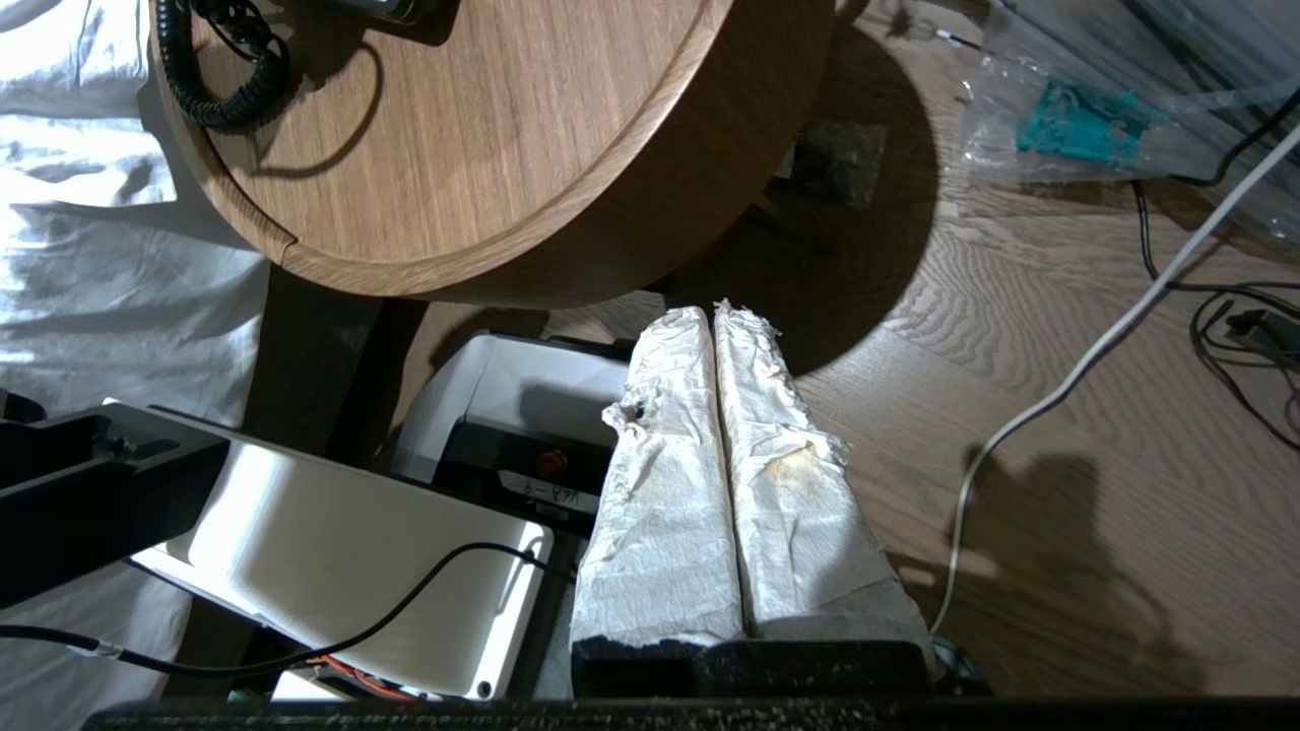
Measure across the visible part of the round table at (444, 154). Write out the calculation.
Real span ≈ 37.7 cm
Opposite edges: (179, 154), (782, 154)
Span in the image = 782 - 179 = 603 px
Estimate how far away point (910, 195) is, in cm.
77.7
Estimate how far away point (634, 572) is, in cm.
7.2
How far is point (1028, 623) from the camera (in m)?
0.76
